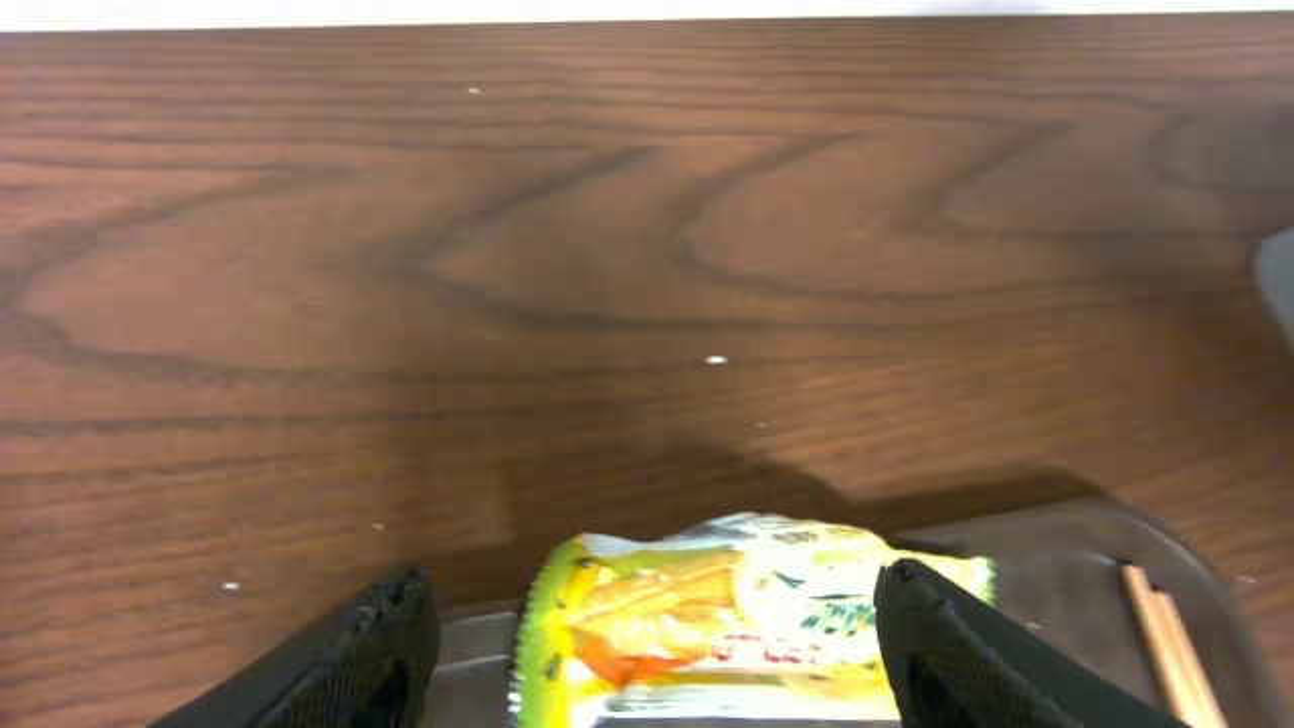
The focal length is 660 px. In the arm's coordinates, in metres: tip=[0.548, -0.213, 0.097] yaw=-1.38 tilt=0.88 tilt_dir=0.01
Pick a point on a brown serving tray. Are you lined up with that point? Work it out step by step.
Brown serving tray: at (1058, 547)
Going straight down, the gripper lands at: (586, 616)
Gap right in the image ≈ 0.156 m
Gap up in the image ≈ 0.023 m
Image right, in the arm's axes = (cos(yaw), sin(yaw)) = (cos(-1.38), sin(-1.38)) = (0.190, -0.982)
Image up, in the arm's axes = (-sin(yaw), cos(yaw)) = (0.982, 0.190)
Move = gap right × image right + gap up × image up = 0.156 × (0.190, -0.982) + 0.023 × (0.982, 0.190) = (0.052, -0.149) m
Goal = tip + move = (0.548, -0.213) + (0.052, -0.149) = (0.600, -0.362) m
Distance to move = √(0.052² + (-0.149)²) = 0.158 m
Lined up (within 0.02 m)? 0.158 ≥ 0.02, so no
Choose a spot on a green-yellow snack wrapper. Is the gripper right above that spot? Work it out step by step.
Green-yellow snack wrapper: at (708, 623)
Going straight down, the gripper lands at: (586, 616)
Gap right in the image ≈ 0.031 m
Gap up in the image ≈ -0.002 m
Image right, in the arm's axes = (cos(yaw), sin(yaw)) = (cos(-1.38), sin(-1.38)) = (0.190, -0.982)
Image up, in the arm's axes = (-sin(yaw), cos(yaw)) = (0.982, 0.190)
Move = gap right × image right + gap up × image up = 0.031 × (0.190, -0.982) + (-0.002) × (0.982, 0.190) = (0.004, -0.031) m
Goal = tip + move = (0.548, -0.213) + (0.004, -0.031) = (0.552, -0.244) m
Distance to move = √(0.004² + (-0.031)²) = 0.031 m
Lined up (within 0.02 m)? 0.031 ≥ 0.02, so no
